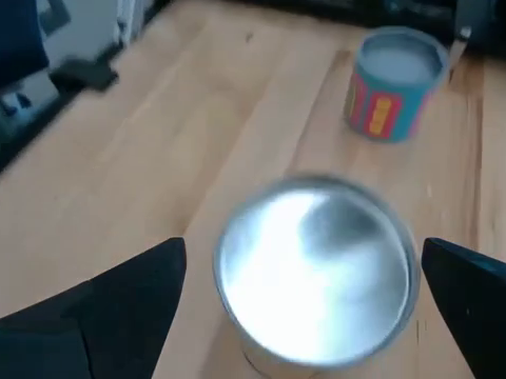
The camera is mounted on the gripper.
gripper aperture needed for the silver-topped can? 68 millimetres
